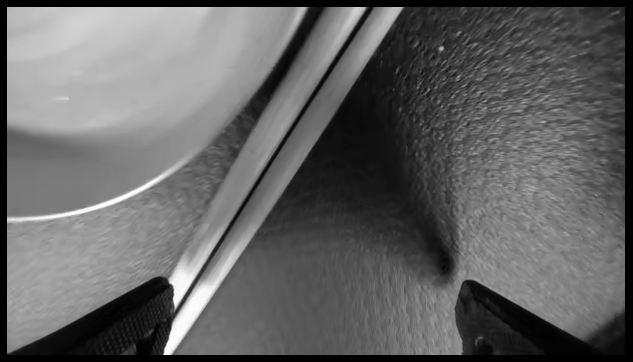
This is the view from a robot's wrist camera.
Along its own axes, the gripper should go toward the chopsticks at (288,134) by 7 mm to the left and 47 mm up.
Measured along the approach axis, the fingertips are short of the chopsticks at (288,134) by 11 mm.
